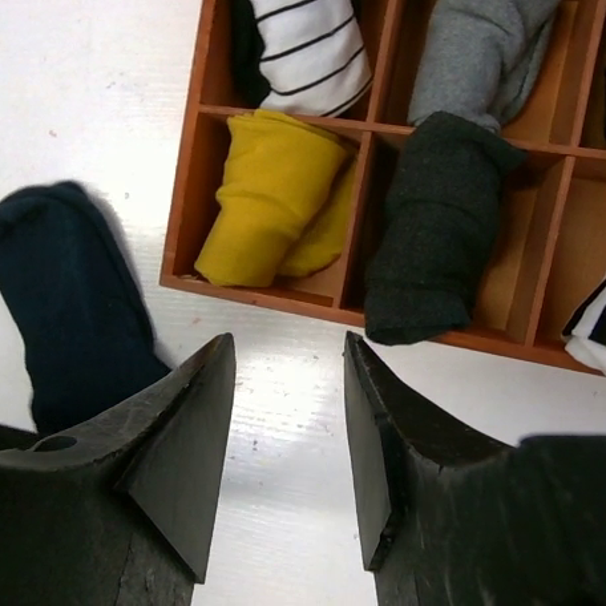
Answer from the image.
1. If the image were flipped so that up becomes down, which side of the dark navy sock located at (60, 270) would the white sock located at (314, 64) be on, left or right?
right
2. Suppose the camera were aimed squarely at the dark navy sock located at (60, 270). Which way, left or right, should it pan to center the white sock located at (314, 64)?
right
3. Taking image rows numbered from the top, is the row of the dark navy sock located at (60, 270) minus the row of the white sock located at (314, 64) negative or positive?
positive
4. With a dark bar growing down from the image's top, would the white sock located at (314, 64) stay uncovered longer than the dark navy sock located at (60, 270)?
no
